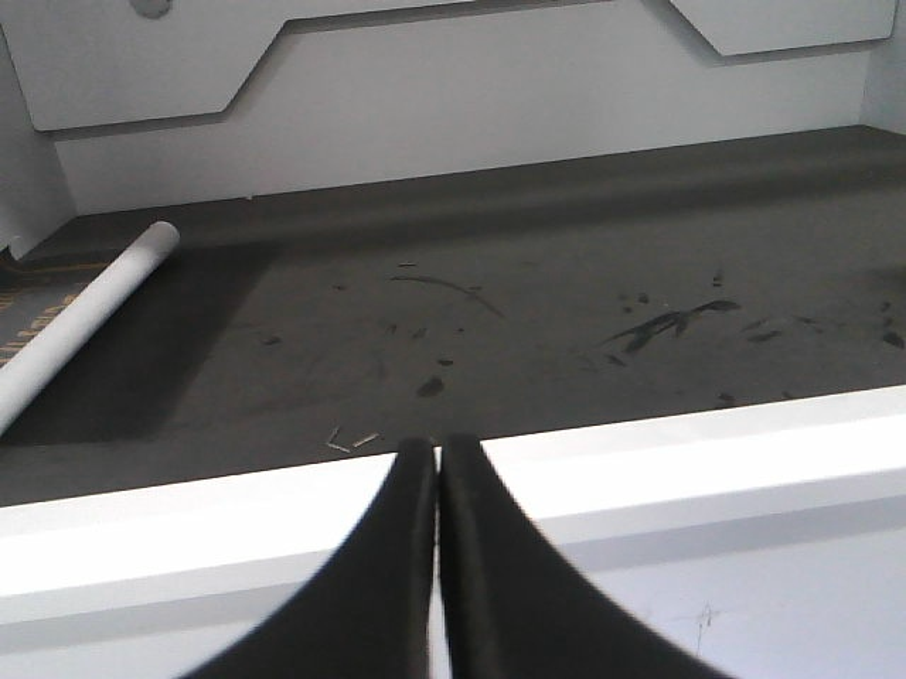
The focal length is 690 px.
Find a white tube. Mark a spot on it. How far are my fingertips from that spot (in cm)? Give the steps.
Where the fingertips would meet: at (439, 479), depth ~ 12.0 cm
White tube: at (54, 345), depth ~ 54.6 cm
Ahead = object depth - fingertip depth = 54.6 - 12.0 = 42.6 cm
Right of the fingertips ~ -29.9 cm
Down from the fingertips ~ 0.2 cm
Distance = sqrt(ahead**2 + right**2 + down**2) = sqrt(42.6**2 + (-29.9)**2 + 0.2**2) = 52.0 cm
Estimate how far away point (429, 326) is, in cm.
58.3
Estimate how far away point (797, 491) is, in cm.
35.8
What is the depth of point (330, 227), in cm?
87.1
